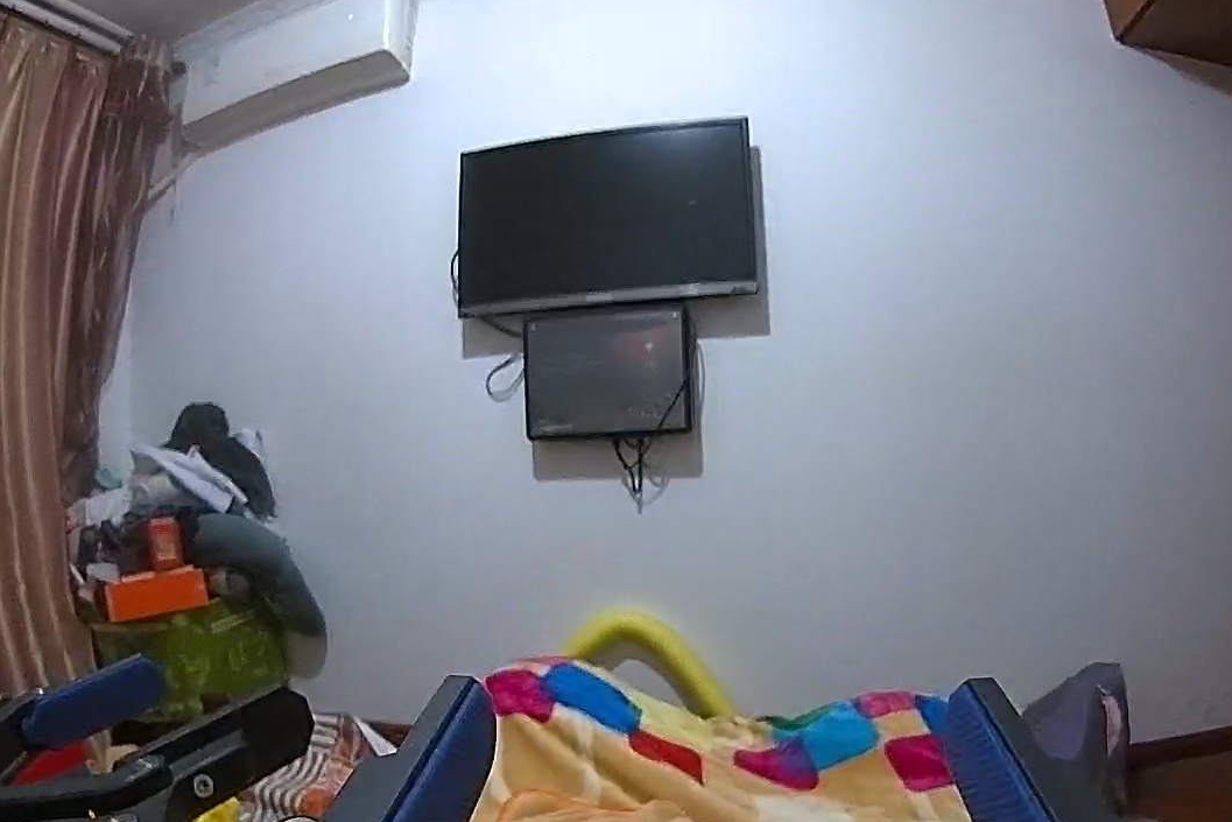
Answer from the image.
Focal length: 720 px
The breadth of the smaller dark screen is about 0.40m.
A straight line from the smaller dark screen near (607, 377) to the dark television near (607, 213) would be 0.39m long.
